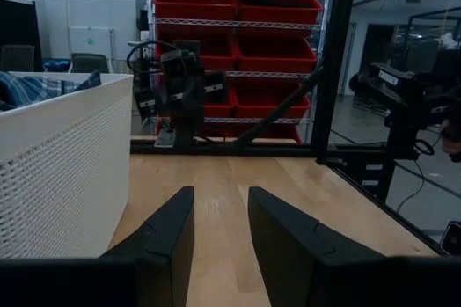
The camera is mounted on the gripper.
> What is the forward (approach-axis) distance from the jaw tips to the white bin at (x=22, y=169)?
roughly 0.052 meters
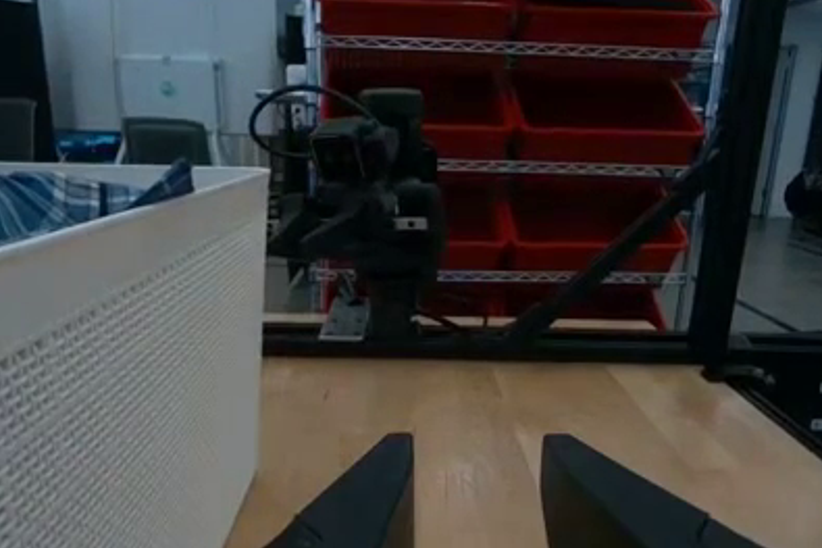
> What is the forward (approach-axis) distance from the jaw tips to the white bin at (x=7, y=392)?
roughly 0.051 meters
